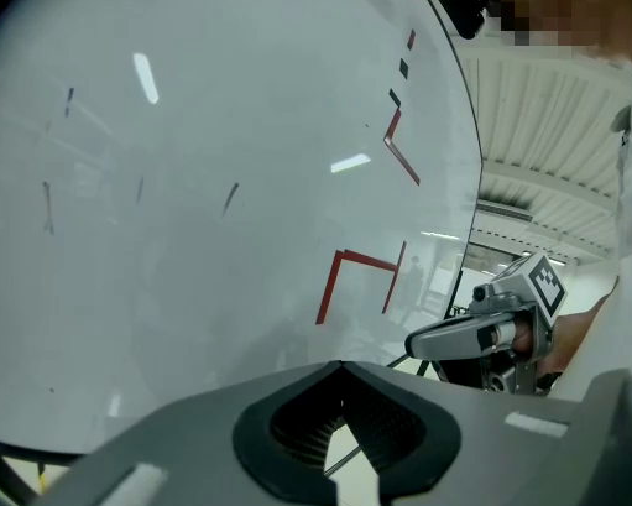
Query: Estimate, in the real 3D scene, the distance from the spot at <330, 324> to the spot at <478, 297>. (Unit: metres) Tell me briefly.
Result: Taking depth into account, the spot at <330, 324> and the spot at <478, 297> are 0.186 m apart.
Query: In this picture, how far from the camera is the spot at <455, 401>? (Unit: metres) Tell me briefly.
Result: The spot at <455, 401> lies at roughly 0.041 m from the camera.
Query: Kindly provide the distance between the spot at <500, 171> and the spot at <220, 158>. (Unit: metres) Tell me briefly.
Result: The spot at <500, 171> and the spot at <220, 158> are 3.011 m apart.
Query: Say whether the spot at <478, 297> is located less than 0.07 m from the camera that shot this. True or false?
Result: False
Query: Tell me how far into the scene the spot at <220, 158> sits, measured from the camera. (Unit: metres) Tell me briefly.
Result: Seen from the camera, the spot at <220, 158> lies at a depth of 0.106 m.
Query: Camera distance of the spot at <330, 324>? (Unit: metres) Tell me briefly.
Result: Along the camera's viewing axis, the spot at <330, 324> is 0.202 m out.
